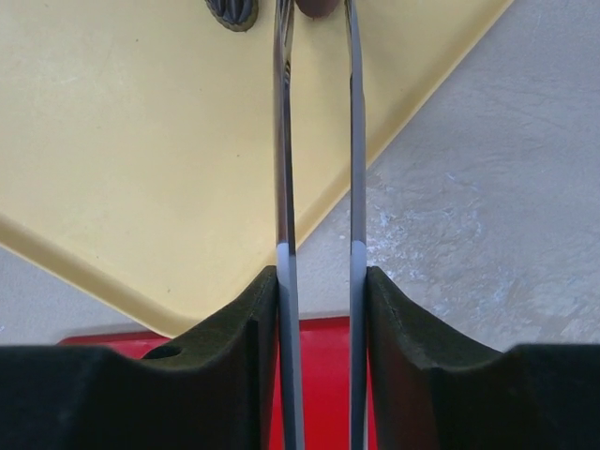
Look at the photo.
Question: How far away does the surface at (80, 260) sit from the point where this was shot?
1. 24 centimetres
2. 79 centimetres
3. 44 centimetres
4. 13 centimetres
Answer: 1. 24 centimetres

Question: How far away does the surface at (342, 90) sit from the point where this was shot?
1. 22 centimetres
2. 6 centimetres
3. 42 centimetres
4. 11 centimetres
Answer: 1. 22 centimetres

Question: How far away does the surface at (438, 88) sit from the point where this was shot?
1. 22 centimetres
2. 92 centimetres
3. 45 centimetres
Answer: 1. 22 centimetres

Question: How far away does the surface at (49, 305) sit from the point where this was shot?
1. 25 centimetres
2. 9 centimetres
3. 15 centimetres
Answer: 1. 25 centimetres

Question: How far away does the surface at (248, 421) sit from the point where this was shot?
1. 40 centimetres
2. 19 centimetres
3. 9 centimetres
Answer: 3. 9 centimetres

